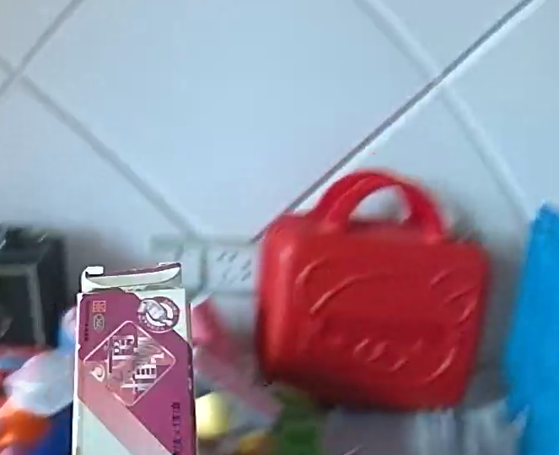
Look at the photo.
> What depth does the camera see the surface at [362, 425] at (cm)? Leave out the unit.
62.4
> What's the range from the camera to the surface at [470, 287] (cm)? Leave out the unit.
61.7
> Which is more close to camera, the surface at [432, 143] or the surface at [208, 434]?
surface at [208, 434]
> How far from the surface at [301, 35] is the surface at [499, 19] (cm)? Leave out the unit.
31.5
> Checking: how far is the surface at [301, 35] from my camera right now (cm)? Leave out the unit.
70.0
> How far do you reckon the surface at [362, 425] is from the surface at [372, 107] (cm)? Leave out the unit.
42.8
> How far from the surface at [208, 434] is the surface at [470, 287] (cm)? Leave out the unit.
41.7
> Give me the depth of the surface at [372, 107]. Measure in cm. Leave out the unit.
73.1
